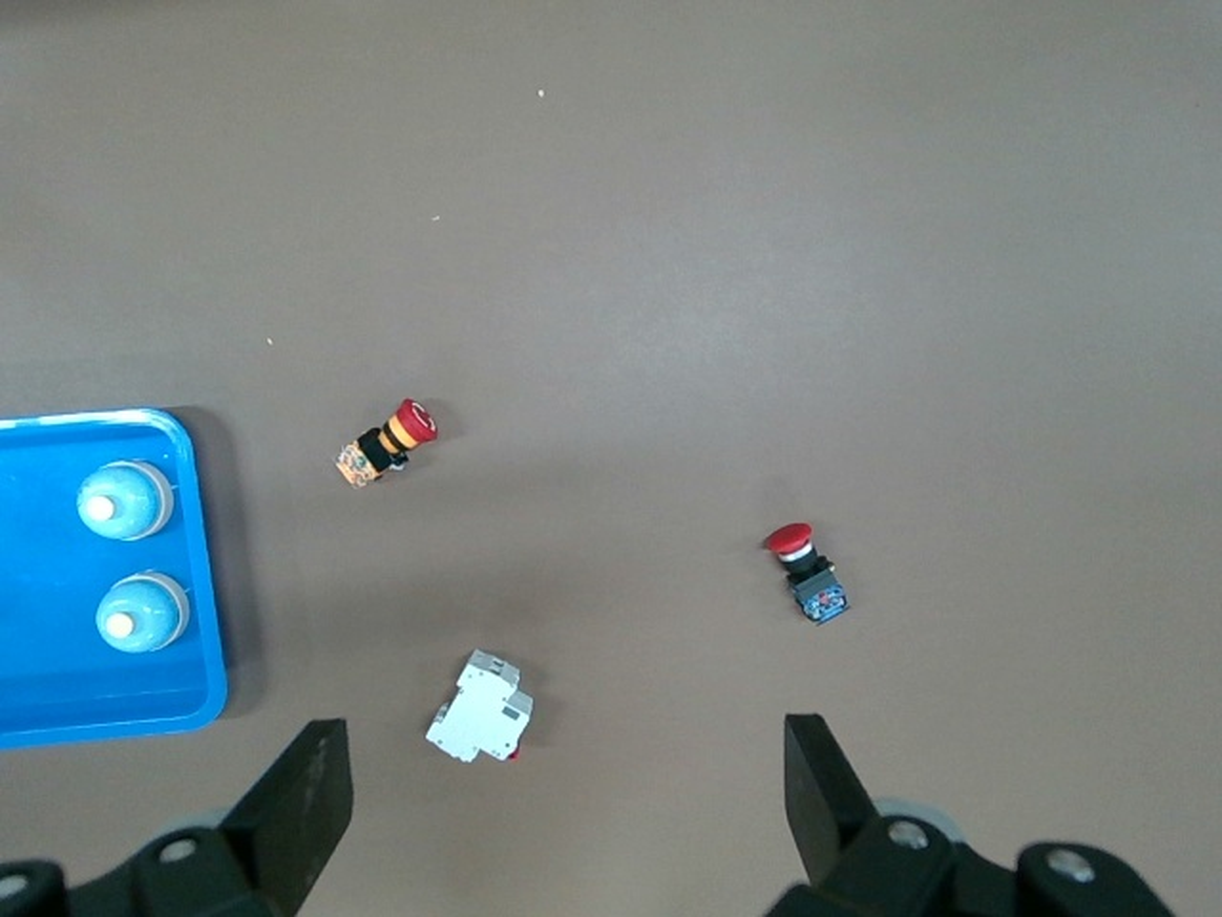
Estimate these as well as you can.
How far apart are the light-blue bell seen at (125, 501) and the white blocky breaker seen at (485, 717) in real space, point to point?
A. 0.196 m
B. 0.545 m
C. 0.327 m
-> C.
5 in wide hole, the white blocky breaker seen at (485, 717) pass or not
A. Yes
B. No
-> A.
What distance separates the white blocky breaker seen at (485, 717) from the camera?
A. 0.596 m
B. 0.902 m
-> A.
